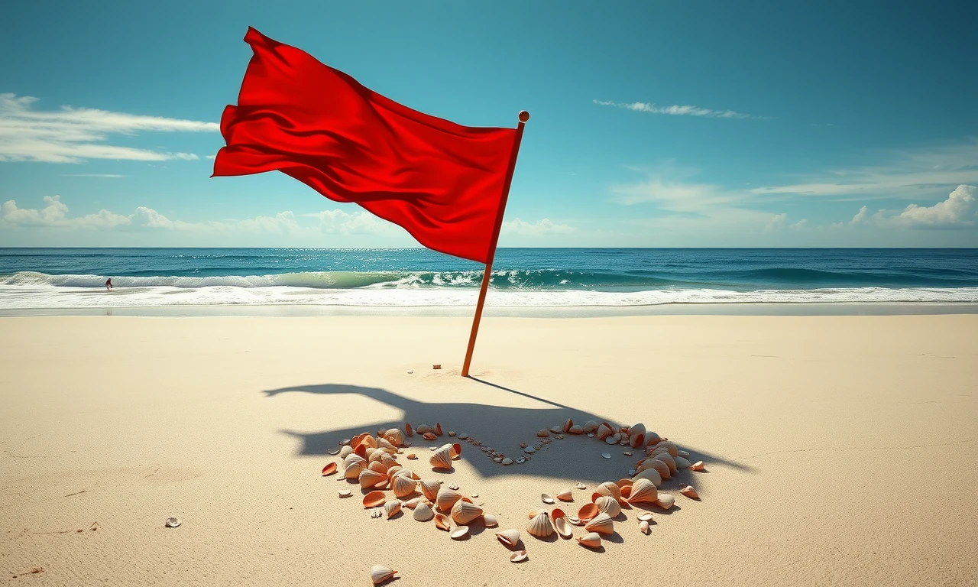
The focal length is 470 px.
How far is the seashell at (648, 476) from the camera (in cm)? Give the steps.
Opposite edges: (632, 477), (661, 482)
Actual span ~ 16.7 cm
Span in the image = sqrt((661 - 632)**2 + (482 - 477)**2) = 29 px
Distance from the camera = focal length * actual span / span in the image = 470 * 16.7 / 29 = 270.7 cm
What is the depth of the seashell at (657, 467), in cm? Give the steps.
Opposite edges: (640, 464), (671, 474)
Actual span ~ 19.3 cm
Span in the image = sqrt((671 - 640)**2 + (474 - 464)**2) = 33 px
Distance from the camera = focal length * actual span / span in the image = 470 * 19.3 / 33 = 274.9 cm
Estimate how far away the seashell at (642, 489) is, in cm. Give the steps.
Opposite edges: (627, 498), (658, 498)
Actual span ~ 16.5 cm
Span in the image = 658 - 627 = 31 px
Distance from the camera = focal length * actual span / span in the image = 470 * 16.5 / 31 = 250.2 cm
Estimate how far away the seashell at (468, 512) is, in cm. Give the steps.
Opposite edges: (450, 512), (483, 512)
Actual span ~ 15.8 cm
Span in the image = 483 - 450 = 33 px
Distance from the camera = focal length * actual span / span in the image = 470 * 15.8 / 33 = 225.0 cm
